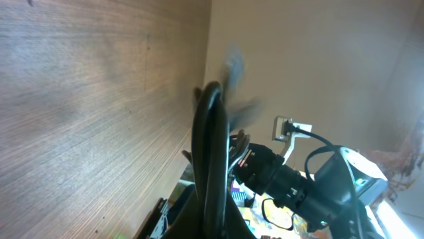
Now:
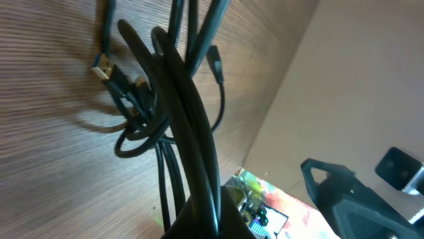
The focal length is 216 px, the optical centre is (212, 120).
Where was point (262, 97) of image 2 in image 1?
[186, 81]
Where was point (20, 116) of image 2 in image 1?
out of view
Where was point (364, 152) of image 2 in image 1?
[292, 104]
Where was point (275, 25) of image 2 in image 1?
[166, 9]
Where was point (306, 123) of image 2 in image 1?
[239, 92]
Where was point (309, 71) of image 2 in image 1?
[227, 42]
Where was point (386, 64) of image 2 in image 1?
[289, 21]
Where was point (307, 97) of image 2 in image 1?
[233, 68]
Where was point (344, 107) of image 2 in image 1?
[266, 68]
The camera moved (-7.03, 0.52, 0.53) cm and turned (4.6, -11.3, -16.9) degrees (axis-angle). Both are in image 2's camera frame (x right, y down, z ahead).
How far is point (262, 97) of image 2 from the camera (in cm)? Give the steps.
Match in image 1: (186, 81)
Lens distortion: small
With the camera's turn undone = (186, 81) rotated by (-4.6, 11.3, 16.9) degrees = (238, 99)
Disparity in x = 238 − 262 = -24 px
Pixels from centre = 238 − 212 = 26 px
Depth = (focal length × move right − pixels from centre × move ahead) / disparity = (216 × (-7.03) − 26 × 0.53) / (-24) = (-1518.48 − 13.78) / (-24) = -1532.26 / (-24) = 63.8 cm
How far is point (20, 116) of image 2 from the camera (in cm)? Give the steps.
Match in image 1: out of view, so can't triangulate
Estimated depth ≈ 12.6 cm
